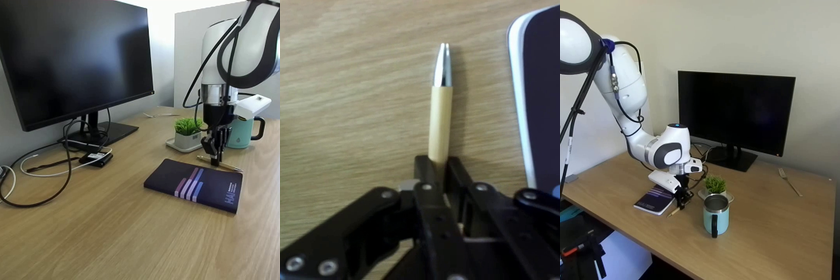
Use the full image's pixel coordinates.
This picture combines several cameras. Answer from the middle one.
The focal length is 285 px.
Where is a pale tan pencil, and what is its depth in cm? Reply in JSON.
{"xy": [440, 120], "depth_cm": 15.4}
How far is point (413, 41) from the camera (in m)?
0.150
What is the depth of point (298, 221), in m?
0.182
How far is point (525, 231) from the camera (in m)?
0.092
